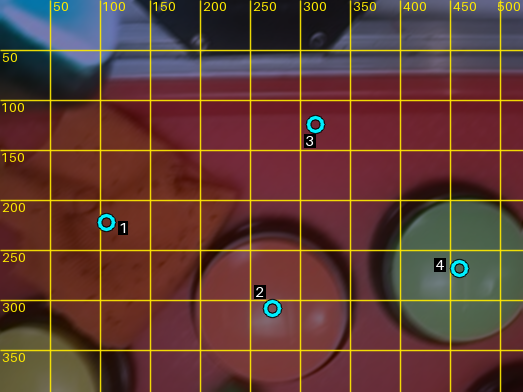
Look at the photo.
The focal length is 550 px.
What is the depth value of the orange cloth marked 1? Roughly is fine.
28 cm.
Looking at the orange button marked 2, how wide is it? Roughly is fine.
roughly 8 cm
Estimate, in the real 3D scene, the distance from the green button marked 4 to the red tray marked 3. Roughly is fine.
11 cm or so.
